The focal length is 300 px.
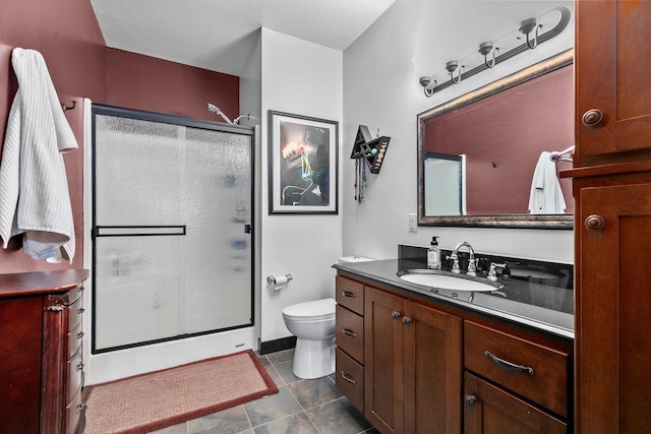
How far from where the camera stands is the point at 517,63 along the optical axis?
1399mm

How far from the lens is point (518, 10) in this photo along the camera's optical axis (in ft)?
4.55

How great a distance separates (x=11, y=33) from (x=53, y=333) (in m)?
1.20

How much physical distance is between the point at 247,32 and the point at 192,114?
113cm

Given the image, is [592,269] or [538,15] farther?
[538,15]

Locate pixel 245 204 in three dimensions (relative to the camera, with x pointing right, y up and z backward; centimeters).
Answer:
(-69, 11, -254)

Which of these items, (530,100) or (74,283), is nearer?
(74,283)

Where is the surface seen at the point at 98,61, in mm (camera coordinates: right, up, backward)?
(-1939, 1327, -2521)

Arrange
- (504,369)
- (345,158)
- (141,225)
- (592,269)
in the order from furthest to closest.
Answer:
1. (345,158)
2. (141,225)
3. (504,369)
4. (592,269)

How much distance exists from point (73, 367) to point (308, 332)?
1274 millimetres

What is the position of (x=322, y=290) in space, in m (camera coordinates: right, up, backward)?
(-0.02, -0.68, -2.73)

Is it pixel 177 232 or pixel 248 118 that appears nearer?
pixel 177 232

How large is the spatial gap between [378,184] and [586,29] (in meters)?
1.70

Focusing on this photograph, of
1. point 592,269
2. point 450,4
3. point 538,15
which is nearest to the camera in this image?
point 592,269

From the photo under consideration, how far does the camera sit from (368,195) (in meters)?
2.44

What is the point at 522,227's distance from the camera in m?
1.36

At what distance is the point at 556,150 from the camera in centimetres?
125

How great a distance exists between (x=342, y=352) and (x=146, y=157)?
1929 millimetres

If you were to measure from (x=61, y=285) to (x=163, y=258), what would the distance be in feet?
4.68

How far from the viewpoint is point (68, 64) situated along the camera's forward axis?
180 cm

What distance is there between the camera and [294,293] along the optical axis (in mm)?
2584

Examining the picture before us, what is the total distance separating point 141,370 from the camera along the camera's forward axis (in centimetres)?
213

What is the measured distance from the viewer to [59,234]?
1248 mm
